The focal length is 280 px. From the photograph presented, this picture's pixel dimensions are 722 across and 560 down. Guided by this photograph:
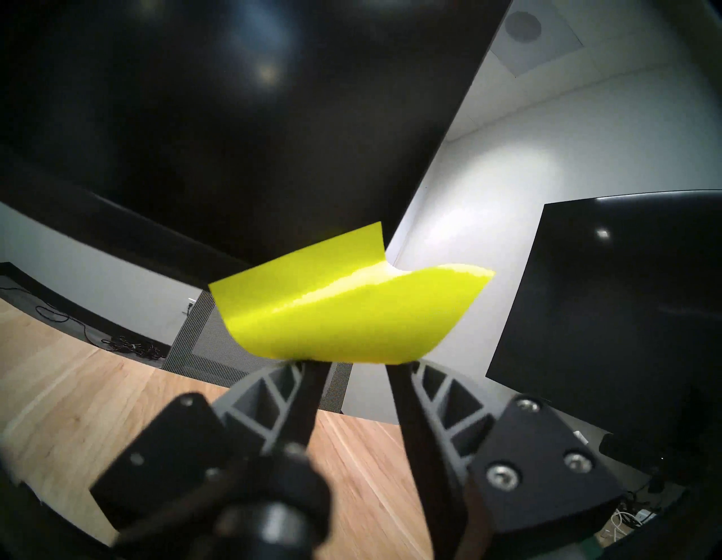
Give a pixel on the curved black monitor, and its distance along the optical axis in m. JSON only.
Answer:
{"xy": [235, 116], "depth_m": 0.077}

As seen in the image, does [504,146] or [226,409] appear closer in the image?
[226,409]

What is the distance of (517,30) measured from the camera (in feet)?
4.717

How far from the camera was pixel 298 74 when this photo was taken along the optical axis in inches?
3.26

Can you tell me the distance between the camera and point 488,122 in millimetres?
2369

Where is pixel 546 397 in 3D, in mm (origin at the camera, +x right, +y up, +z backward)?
(739, -471, -982)

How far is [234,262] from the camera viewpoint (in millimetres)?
92

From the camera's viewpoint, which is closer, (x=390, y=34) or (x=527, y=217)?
(x=390, y=34)

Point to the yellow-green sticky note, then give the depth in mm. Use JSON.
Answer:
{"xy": [343, 312], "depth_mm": 97}

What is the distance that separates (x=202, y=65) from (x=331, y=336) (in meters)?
0.094

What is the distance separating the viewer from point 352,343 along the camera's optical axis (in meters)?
0.099

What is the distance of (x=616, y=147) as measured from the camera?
47.25 inches

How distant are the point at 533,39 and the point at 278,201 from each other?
2.381 meters

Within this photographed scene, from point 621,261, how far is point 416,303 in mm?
1314

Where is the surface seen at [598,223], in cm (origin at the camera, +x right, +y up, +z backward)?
(106.2, 24.2, -106.4)

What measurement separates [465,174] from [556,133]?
819mm

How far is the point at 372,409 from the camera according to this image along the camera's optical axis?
205.9 cm

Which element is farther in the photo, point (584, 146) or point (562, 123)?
point (562, 123)

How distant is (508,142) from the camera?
203.0cm
